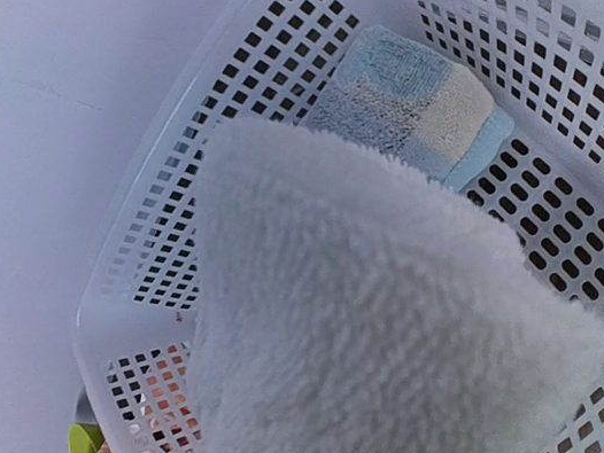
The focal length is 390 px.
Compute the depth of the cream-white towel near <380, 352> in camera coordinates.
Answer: It's roughly 5.5cm from the lens.
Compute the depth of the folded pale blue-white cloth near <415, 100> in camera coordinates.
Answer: It's roughly 16.4cm from the lens.
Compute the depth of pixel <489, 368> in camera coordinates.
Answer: It's roughly 4.8cm from the lens.
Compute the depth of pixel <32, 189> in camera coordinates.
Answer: It's roughly 28.2cm from the lens.
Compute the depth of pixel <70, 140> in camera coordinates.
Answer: It's roughly 29.1cm from the lens.
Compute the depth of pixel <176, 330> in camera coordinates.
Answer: It's roughly 29.8cm from the lens.
